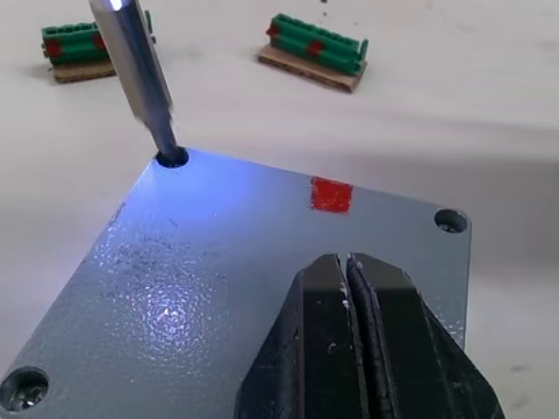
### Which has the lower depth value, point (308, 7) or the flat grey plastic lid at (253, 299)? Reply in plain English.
Comparing point (308, 7) with the flat grey plastic lid at (253, 299), the nearer to the camera is the flat grey plastic lid at (253, 299).

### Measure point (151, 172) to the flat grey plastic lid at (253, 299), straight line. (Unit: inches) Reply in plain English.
The Euclidean distance from point (151, 172) to the flat grey plastic lid at (253, 299) measures 1.7 in.

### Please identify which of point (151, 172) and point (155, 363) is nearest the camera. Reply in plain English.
Of point (151, 172) and point (155, 363), the shallower in depth is point (155, 363).

